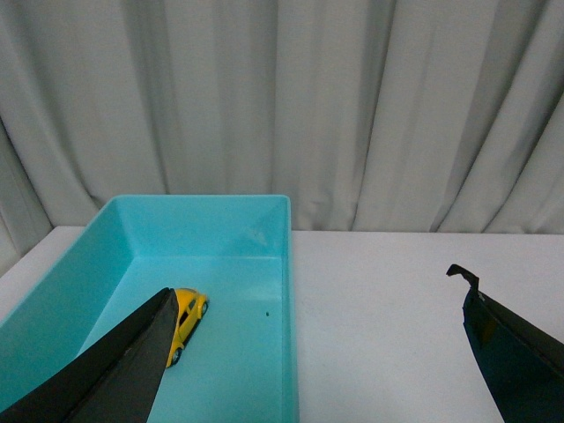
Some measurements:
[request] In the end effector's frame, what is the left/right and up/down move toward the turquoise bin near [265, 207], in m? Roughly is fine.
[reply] left by 0.03, down by 0.15
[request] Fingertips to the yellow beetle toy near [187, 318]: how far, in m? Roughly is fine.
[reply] 0.29
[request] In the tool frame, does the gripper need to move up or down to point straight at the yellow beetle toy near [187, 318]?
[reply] down
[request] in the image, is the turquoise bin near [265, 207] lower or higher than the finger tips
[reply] higher
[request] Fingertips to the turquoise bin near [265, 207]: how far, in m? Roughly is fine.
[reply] 0.35
